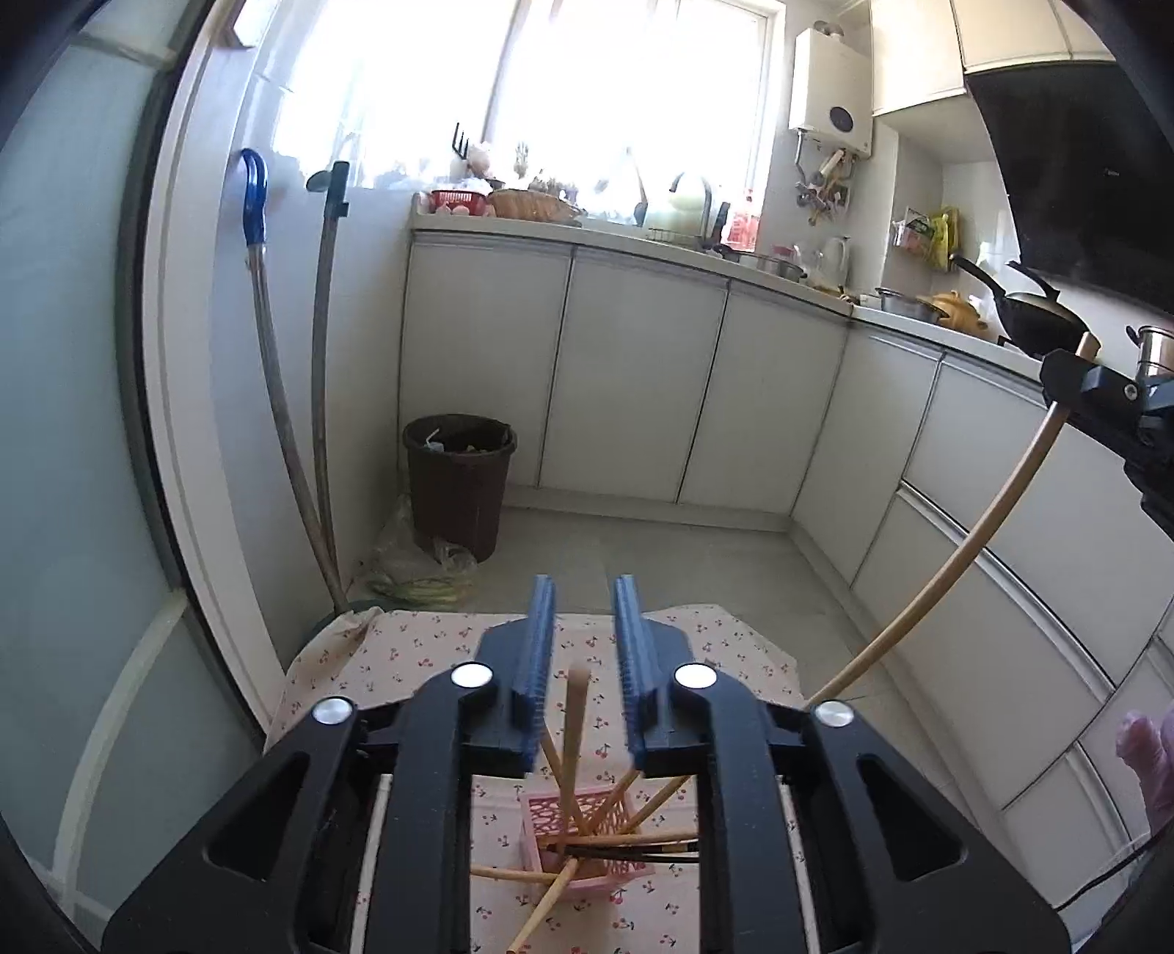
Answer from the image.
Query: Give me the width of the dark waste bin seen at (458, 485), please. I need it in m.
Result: 0.213 metres
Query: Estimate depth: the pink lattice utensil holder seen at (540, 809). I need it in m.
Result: 0.256 metres
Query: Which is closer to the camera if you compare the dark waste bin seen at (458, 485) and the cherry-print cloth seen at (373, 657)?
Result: The cherry-print cloth
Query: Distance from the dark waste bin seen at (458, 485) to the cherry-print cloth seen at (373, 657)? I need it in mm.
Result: 508 millimetres
